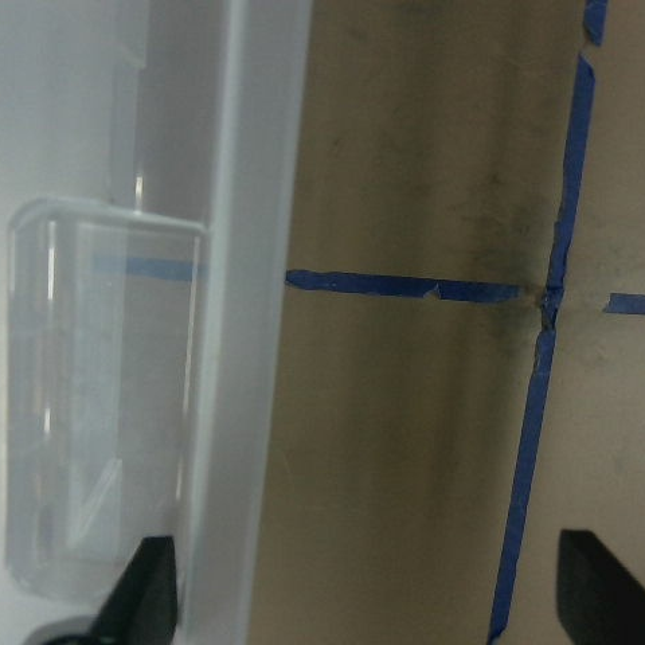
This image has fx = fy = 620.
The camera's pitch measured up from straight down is 12 deg.
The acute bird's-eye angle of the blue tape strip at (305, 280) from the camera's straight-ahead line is 81 deg.
